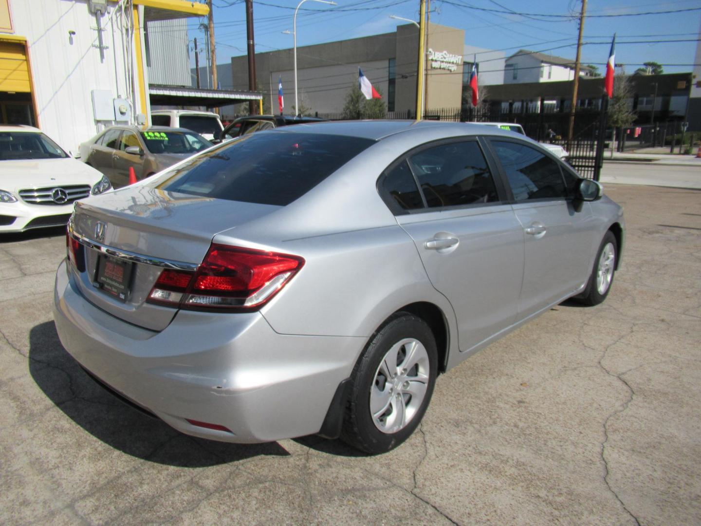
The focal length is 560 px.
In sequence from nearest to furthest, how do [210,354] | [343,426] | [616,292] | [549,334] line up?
[210,354] < [343,426] < [549,334] < [616,292]

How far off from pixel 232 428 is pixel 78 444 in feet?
3.82

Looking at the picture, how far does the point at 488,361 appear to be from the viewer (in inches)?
158

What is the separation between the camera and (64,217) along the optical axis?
755 cm

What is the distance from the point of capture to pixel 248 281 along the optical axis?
221cm

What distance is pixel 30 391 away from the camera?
11.3 feet

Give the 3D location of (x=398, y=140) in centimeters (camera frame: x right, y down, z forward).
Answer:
(27, -68, 308)

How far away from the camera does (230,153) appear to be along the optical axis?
3.48 m

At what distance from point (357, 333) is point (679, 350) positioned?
304 centimetres

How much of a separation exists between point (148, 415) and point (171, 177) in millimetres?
1556

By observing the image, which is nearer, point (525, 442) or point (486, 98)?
point (525, 442)

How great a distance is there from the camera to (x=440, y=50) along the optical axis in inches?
2331

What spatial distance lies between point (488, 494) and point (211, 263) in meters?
1.63

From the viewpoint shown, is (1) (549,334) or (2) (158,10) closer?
(1) (549,334)

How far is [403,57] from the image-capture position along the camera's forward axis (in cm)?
6022

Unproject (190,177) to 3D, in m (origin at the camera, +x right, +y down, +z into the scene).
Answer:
(-0.95, -0.50, 3.31)

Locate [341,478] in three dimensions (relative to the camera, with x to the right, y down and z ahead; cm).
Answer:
(-4, 103, 268)

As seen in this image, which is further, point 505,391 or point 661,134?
point 661,134

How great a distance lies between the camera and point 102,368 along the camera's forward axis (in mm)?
2570

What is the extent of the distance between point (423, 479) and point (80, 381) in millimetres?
2267

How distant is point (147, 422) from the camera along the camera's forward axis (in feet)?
10.3

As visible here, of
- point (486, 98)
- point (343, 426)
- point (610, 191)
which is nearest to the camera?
point (343, 426)

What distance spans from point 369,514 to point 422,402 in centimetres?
73
